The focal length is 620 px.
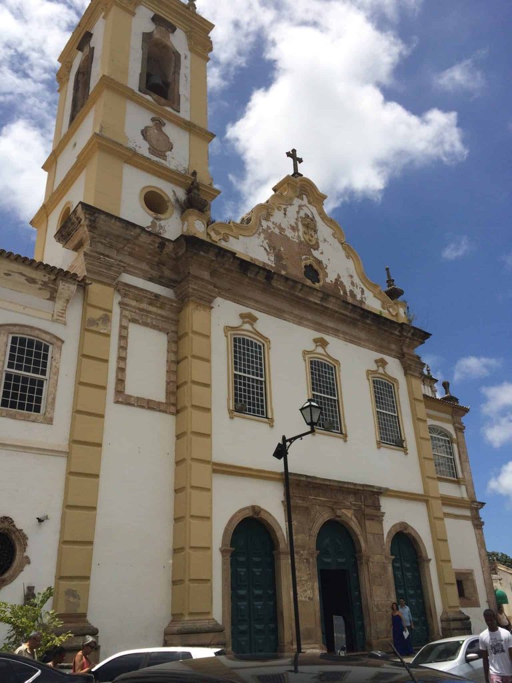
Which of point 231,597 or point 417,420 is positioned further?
point 417,420

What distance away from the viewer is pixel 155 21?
20.0 metres

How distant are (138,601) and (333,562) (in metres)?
5.59

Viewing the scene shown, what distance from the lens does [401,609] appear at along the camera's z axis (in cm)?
1596

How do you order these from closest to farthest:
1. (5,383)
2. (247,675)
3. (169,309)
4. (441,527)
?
(247,675)
(5,383)
(169,309)
(441,527)

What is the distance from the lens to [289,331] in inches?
698

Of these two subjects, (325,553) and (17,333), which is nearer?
(17,333)

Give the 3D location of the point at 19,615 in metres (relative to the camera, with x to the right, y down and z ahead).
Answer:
(-3.81, 4.42, 10.01)

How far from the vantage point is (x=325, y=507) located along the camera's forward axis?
16000mm

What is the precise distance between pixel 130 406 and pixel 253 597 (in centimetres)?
512

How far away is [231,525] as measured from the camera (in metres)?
14.0

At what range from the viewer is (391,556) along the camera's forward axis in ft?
55.7

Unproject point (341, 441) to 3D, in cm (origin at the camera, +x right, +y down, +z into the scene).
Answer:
(237, 278, 1733)

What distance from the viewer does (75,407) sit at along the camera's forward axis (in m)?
12.9

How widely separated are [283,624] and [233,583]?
4.80 ft

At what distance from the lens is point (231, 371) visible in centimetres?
1563

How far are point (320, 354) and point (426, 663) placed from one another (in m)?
9.14

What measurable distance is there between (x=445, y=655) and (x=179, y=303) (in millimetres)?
9616

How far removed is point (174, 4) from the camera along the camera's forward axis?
20.7 metres

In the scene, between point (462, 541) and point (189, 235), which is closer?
point (189, 235)

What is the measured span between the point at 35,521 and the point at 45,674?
5029 mm

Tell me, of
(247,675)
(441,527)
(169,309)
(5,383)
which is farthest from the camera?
(441,527)

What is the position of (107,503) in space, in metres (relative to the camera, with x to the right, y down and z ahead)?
(-3.02, 3.29, 12.59)
